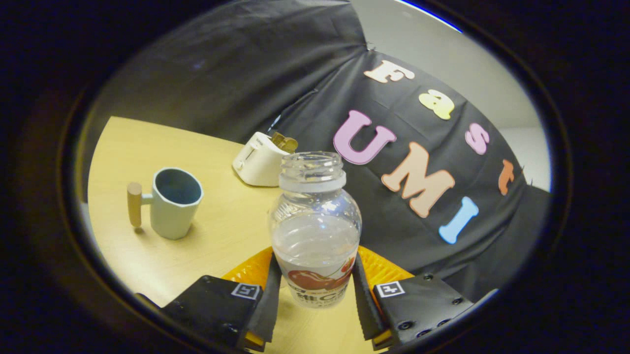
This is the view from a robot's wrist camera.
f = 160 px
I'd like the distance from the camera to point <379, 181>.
~31in.
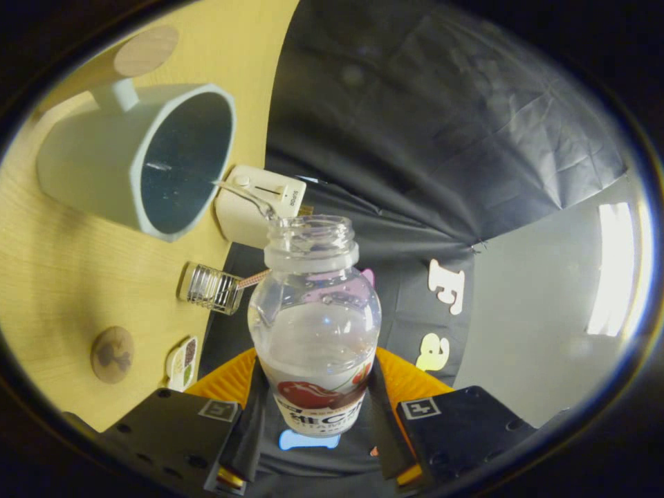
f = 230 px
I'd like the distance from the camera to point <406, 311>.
~40in.
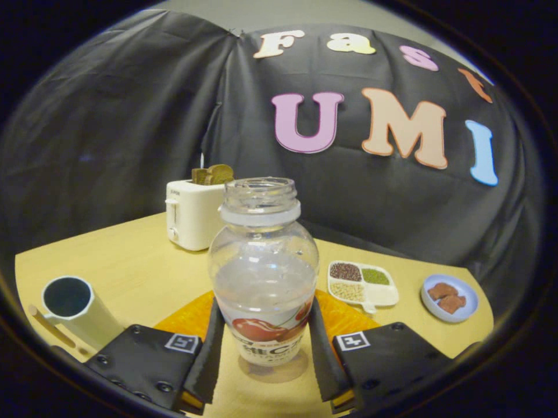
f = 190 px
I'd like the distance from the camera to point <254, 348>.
~4in.
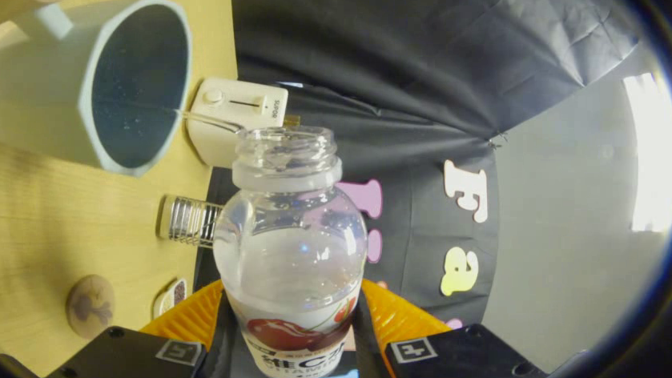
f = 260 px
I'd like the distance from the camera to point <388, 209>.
~40in.
